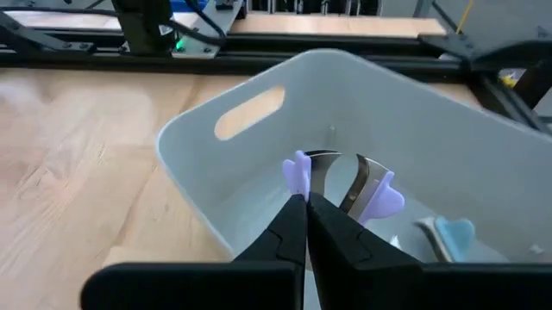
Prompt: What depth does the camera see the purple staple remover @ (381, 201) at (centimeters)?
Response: about 11.8cm

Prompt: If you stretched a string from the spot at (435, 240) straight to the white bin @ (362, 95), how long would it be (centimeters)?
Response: about 10.0cm

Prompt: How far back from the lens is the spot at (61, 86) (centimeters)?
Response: about 30.9cm

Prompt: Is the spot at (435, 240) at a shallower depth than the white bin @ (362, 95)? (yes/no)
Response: yes

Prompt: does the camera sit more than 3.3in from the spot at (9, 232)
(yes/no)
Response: yes

